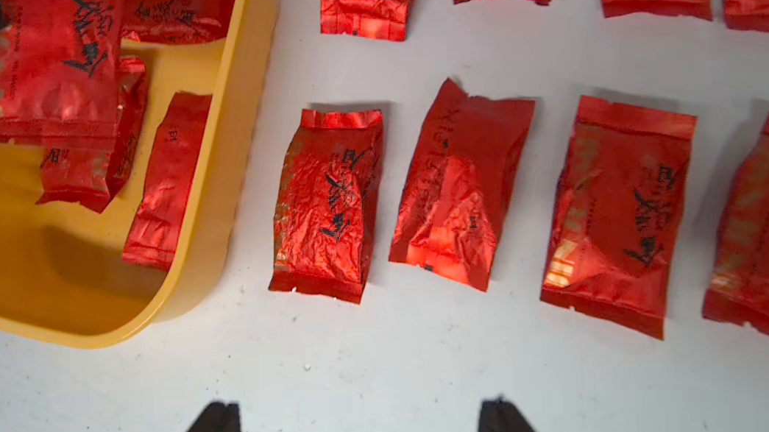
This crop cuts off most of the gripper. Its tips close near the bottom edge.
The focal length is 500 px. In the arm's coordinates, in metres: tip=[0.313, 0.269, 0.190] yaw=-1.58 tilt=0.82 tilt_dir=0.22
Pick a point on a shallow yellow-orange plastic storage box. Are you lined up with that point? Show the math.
Shallow yellow-orange plastic storage box: at (31, 272)
Going straight down, the gripper lands at: (436, 362)
Error right in the picture ≈ -0.244 m
Error up in the picture ≈ 0.044 m
Picture right, in the arm's axes = (cos(yaw), sin(yaw)) = (cos(-1.58), sin(-1.58)) = (-0.009, -1.000)
Picture up, in the arm's axes = (-sin(yaw), cos(yaw)) = (1.000, -0.009)
Move = error right × picture right + error up × picture up = -0.244 × (-0.009, -1.000) + 0.044 × (1.000, -0.009) = (0.046, 0.244) m
New position = tip + move = (0.313, 0.269) + (0.046, 0.244) = (0.359, 0.513) m
Length of the move = √(0.046² + 0.244²) = 0.248 m
Lined up (within 0.02 m)? 0.248 ≥ 0.02, so no
